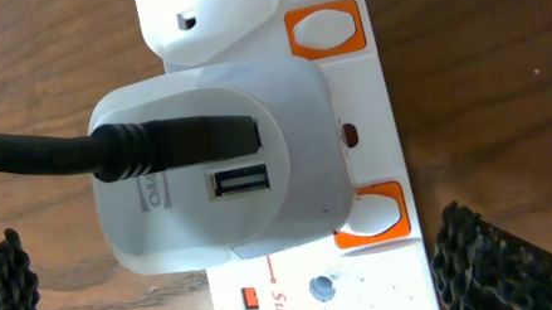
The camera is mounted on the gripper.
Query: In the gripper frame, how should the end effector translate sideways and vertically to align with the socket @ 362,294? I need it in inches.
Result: right: 1.6 inches, down: 0.8 inches
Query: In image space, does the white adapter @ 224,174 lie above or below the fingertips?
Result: above
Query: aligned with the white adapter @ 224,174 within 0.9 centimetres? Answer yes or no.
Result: no
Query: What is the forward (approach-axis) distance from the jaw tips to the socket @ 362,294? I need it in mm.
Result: approximately 11 millimetres
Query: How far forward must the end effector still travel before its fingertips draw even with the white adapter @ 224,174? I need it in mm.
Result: approximately 7 millimetres
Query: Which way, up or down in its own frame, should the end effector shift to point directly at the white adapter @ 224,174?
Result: up
